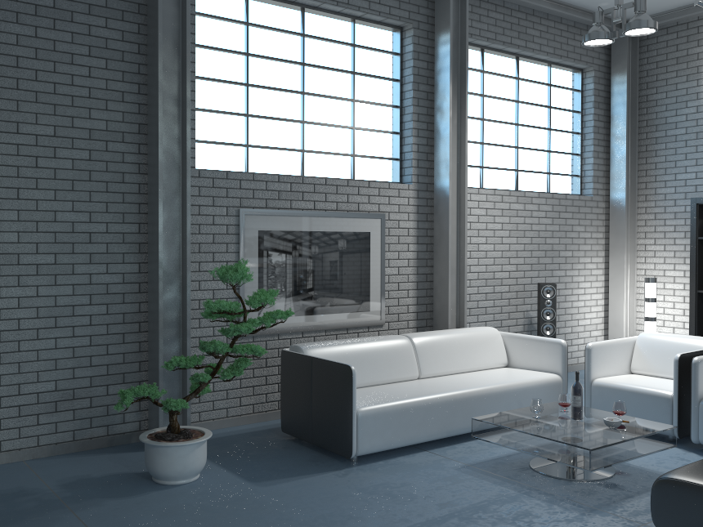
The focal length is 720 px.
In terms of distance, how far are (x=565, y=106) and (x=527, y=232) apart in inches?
68.1

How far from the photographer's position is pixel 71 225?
491cm

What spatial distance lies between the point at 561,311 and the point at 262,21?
4552 mm

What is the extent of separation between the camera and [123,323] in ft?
16.9

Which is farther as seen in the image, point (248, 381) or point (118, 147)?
point (248, 381)

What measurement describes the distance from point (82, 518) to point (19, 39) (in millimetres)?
3047

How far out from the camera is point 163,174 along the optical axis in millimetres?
5081

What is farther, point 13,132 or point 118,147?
point 118,147

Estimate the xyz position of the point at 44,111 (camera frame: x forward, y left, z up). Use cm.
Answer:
(478, 206, 102)

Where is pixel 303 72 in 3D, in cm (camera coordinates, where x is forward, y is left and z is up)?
(624, 41, 165)

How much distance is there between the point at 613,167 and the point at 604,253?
1006 mm

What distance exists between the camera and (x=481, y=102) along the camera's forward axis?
25.0 feet

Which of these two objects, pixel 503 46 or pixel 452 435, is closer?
pixel 452 435

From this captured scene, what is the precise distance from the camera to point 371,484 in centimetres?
437

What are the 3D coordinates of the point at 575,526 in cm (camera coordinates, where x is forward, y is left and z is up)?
(376, -115, -135)

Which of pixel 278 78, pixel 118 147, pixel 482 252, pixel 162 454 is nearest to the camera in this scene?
pixel 162 454

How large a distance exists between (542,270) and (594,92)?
7.32 feet

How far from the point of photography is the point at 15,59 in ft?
15.3

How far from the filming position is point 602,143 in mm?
8569

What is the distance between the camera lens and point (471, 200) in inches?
286

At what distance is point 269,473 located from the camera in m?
4.55

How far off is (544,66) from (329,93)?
120 inches

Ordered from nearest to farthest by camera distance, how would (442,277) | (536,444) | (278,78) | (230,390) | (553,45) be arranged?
(536,444)
(230,390)
(278,78)
(442,277)
(553,45)
